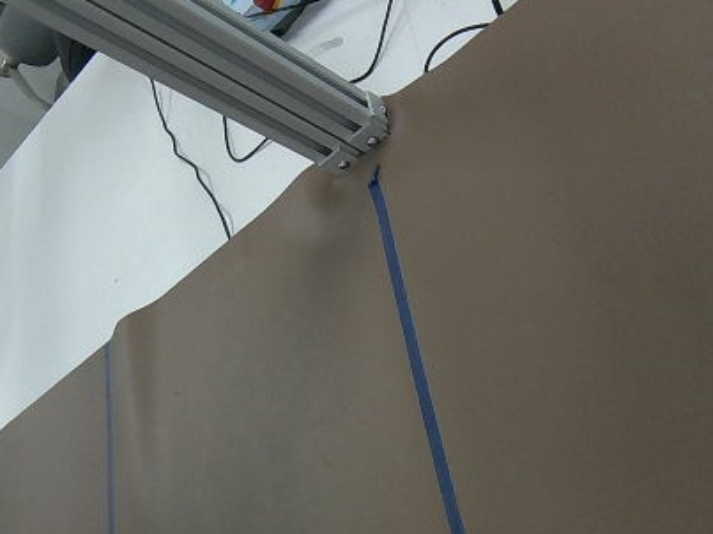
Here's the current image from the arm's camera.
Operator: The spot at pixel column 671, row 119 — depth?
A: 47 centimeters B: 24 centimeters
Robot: A
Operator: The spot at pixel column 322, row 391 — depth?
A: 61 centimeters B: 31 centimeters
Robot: A
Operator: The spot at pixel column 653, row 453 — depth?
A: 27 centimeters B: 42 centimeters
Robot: B
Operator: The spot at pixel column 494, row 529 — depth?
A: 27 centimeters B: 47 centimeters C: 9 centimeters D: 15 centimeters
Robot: B
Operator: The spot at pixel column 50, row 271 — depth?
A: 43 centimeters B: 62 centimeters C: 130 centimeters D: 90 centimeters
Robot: C
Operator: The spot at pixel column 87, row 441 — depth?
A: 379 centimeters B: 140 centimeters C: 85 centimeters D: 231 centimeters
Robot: C
